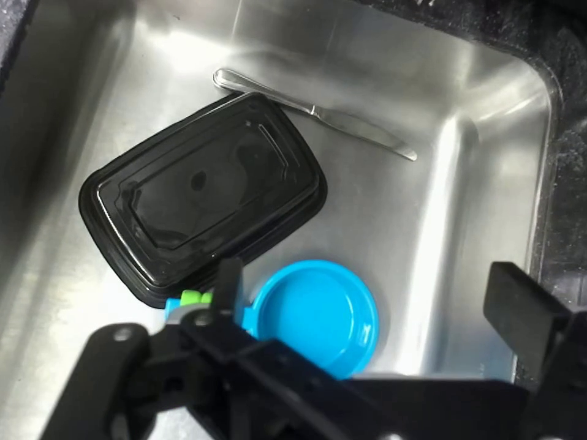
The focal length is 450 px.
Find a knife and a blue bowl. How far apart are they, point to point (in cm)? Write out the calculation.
Knife: pixel (315, 112), depth ≈ 45.7 cm
Blue bowl: pixel (315, 315), depth ≈ 43.9 cm
Gap across the image ≈ 20.3 cm
Depth gap = 45.7 - 43.9 = 1.8 cm
Straight-line distance = √(gap across the image² + depth gap²) = √(20.3² + 1.8²) = 20.4 cm
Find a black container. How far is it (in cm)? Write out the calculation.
Position in the image: (204, 196)
Edges: (103, 255), (303, 139)
Apparent span = √((303 - 103)² + (255 - 139)²) = 231 px
Physical span ≈ 20.6 cm
Distance from the camera = focal length · physical span / apparent span = 450 · 20.6 / 231 = 40.1 cm
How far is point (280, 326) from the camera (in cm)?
43.2
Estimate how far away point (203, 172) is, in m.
0.385
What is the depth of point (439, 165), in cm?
47.9
